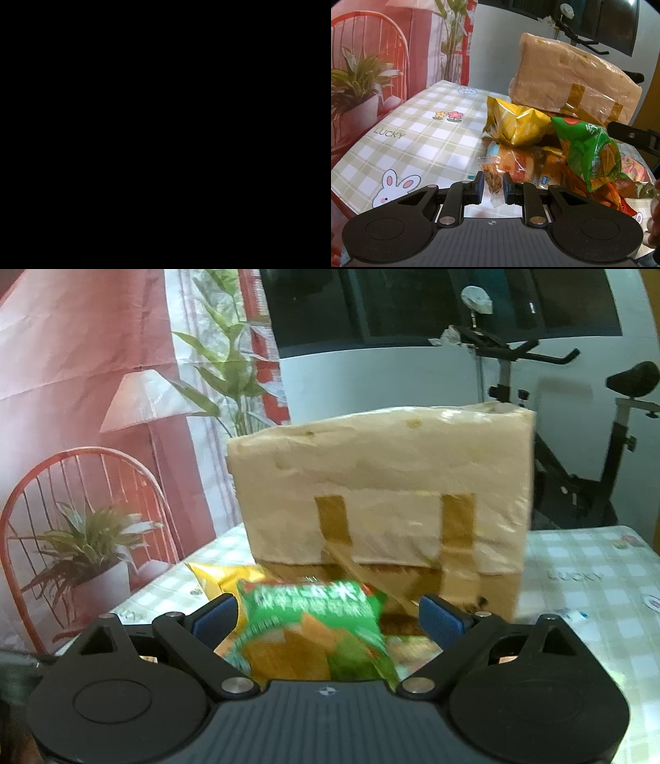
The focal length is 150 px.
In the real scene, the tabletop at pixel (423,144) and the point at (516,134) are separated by 0.185 metres, point to point.
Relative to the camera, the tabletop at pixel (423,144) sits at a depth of 0.294 metres.
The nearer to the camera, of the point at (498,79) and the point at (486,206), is the point at (486,206).
